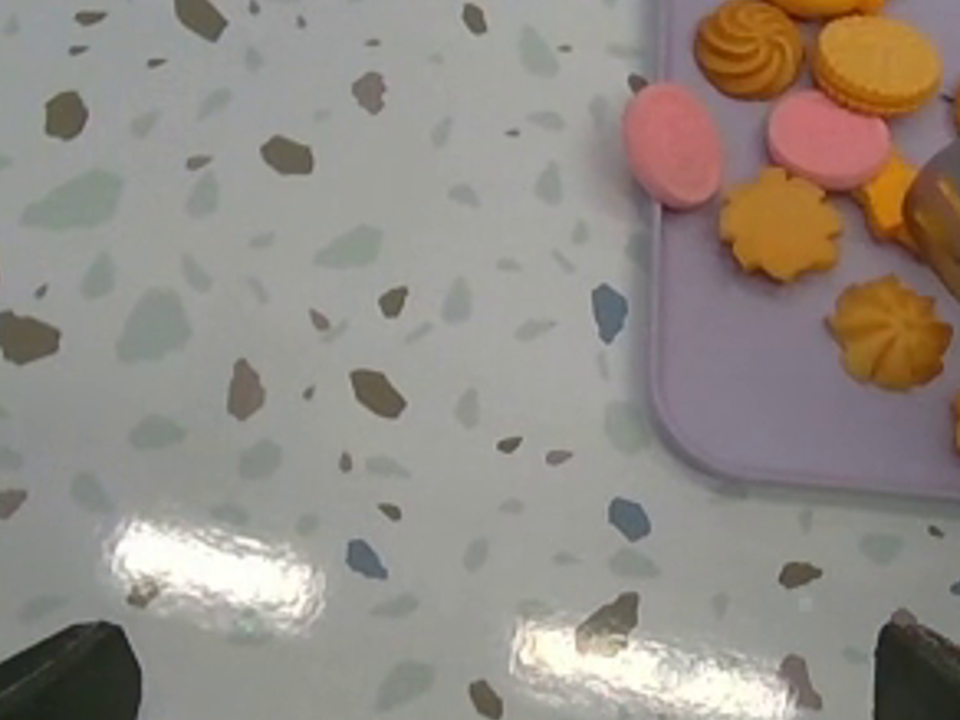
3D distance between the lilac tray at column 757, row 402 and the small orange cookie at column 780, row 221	0.064m
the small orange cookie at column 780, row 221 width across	0.042m
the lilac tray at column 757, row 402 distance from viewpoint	0.440m
